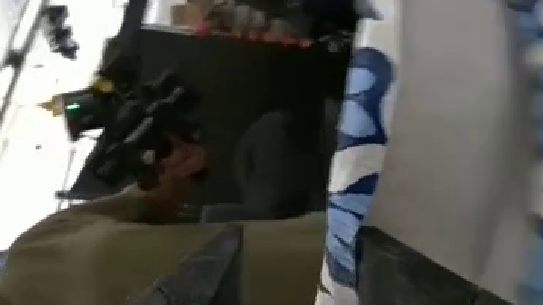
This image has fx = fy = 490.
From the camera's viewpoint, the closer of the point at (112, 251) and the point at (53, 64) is the point at (112, 251).
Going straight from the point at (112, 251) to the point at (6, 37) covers 324 cm.
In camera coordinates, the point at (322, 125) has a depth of 194 cm.
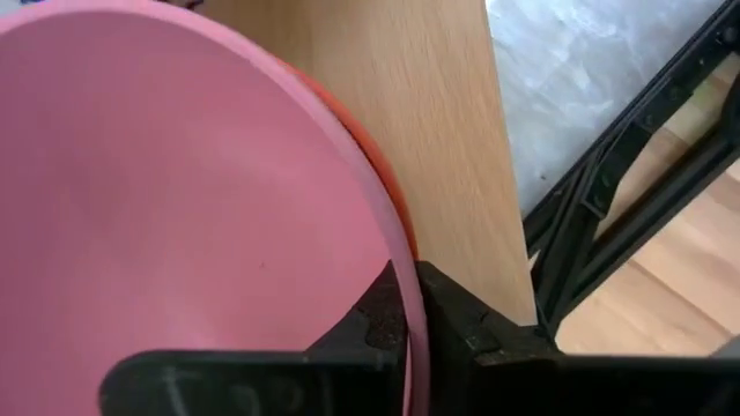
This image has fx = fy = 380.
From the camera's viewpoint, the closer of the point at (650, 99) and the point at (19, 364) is the point at (19, 364).
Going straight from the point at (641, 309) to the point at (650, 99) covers 16 cm.
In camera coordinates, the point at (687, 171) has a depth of 27 cm.
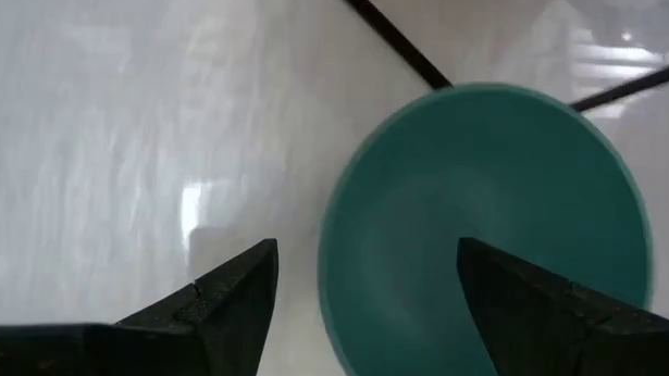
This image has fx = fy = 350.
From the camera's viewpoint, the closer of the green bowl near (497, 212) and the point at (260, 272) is the point at (260, 272).
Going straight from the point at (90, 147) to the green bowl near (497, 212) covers 23 cm.
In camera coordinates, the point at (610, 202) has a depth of 17 cm.
